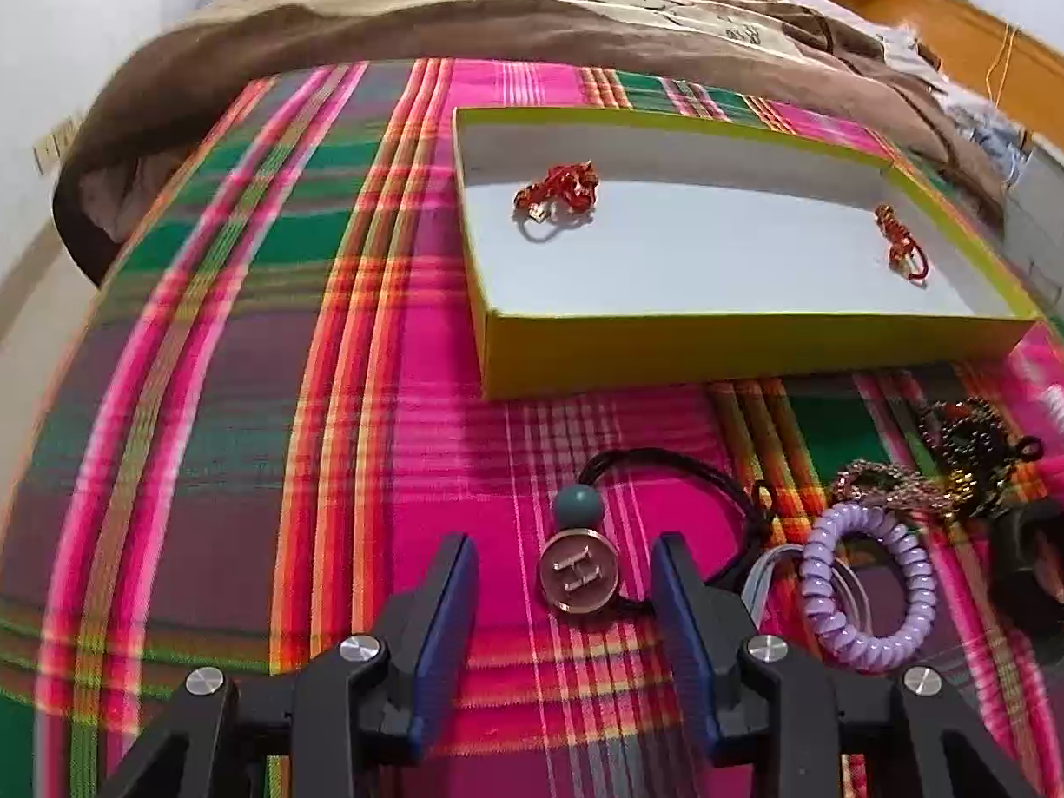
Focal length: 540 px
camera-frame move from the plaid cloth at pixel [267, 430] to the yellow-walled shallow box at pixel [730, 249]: 16.1 centimetres right, 7.8 centimetres up and 8.6 centimetres forward
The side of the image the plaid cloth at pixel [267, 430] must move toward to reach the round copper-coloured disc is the right.
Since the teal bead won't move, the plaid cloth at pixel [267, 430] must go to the right in the image to meet it.
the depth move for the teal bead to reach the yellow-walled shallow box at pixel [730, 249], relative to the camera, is farther
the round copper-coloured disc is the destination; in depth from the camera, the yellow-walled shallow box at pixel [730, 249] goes closer
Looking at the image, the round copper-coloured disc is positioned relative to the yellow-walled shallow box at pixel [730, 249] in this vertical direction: down.
